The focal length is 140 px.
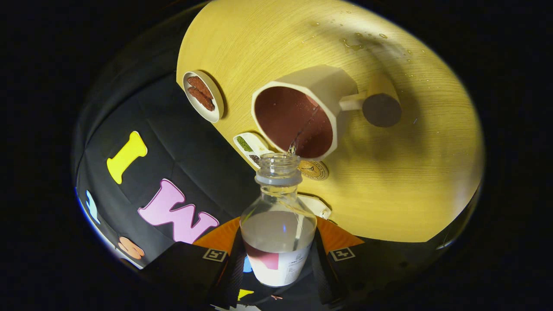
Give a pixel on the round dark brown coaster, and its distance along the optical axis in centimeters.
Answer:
[382,110], 5.7 centimeters

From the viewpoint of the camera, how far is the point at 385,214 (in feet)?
0.975

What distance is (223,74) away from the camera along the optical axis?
23.0 cm

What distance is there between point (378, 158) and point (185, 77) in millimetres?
524

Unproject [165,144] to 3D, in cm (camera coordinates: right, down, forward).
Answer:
(-52.3, -8.7, 48.3)

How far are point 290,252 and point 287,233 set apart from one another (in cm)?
2.0

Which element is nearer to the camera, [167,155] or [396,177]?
[396,177]

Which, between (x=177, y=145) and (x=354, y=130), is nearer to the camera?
(x=354, y=130)

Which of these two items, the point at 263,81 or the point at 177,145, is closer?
the point at 263,81

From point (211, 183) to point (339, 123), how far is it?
0.616m

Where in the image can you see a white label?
(293, 264)

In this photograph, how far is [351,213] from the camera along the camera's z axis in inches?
15.95

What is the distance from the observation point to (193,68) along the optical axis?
0.255m

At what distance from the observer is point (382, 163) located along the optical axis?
7.39 inches

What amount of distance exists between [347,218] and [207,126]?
0.749 metres

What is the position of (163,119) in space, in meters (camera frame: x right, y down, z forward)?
(-0.563, -0.229, 0.480)

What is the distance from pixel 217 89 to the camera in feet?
0.885

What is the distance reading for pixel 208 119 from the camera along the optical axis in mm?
406

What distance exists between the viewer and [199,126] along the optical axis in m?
0.572

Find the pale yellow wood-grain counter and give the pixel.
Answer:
(410,173)
